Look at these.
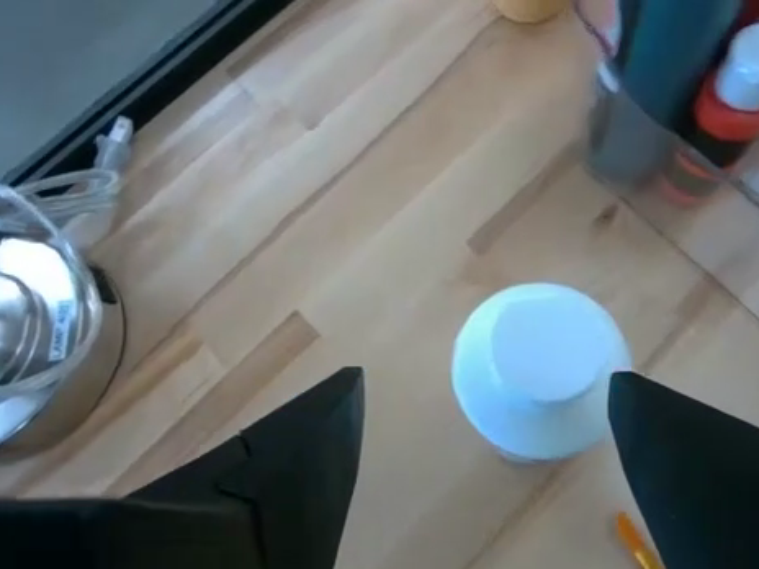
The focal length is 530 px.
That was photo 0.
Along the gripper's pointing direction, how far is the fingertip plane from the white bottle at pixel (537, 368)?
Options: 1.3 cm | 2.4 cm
1.3 cm
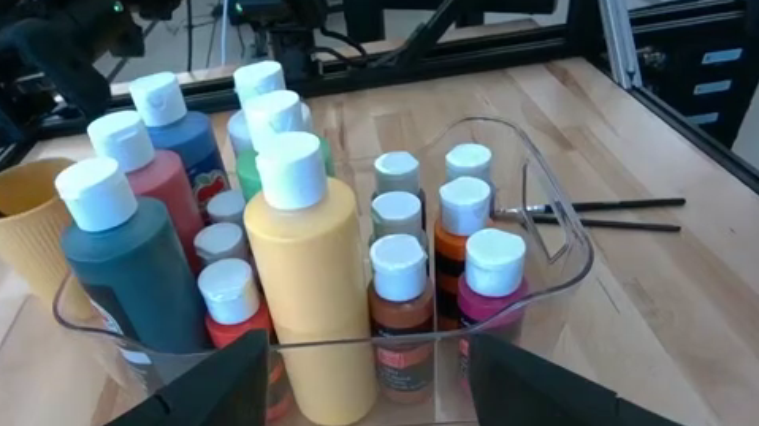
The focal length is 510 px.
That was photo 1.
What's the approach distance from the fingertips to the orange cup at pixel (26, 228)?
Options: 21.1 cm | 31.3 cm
21.1 cm
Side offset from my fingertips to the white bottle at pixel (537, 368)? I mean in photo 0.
Right: 1.2 cm
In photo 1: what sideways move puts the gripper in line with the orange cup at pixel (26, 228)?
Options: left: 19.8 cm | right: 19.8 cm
left: 19.8 cm
